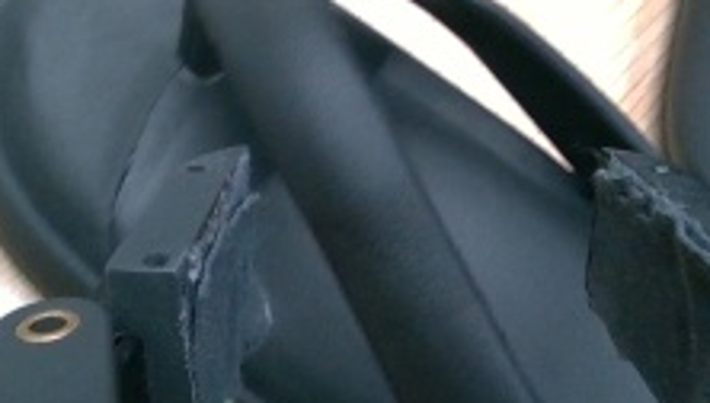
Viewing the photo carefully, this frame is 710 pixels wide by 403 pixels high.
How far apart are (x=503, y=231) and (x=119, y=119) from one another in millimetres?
101

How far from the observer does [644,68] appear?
0.818 ft

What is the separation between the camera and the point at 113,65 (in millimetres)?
180

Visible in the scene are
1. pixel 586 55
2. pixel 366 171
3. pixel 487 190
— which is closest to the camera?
pixel 366 171

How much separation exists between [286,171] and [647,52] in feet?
0.574

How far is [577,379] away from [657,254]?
81mm

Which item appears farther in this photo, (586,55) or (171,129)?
(586,55)

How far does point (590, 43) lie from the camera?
24.9 cm

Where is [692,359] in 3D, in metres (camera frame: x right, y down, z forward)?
(0.039, 0.019, 0.081)

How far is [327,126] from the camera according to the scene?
13.5 cm

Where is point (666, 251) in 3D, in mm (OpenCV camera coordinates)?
(39, 6, 86)

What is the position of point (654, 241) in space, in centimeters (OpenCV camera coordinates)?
(3.8, 0.5, 8.9)

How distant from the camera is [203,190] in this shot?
9.0cm

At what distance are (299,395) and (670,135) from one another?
16.1cm

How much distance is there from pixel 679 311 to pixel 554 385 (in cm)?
8.0

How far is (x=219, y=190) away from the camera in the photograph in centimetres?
9.1

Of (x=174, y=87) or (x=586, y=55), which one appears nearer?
(x=174, y=87)

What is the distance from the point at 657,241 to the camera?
8.8cm

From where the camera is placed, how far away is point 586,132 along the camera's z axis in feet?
0.563

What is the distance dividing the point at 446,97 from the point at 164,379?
0.132m

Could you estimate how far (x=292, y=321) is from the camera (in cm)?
15.2

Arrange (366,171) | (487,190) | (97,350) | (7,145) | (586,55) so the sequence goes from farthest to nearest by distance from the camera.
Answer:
1. (586,55)
2. (487,190)
3. (7,145)
4. (366,171)
5. (97,350)
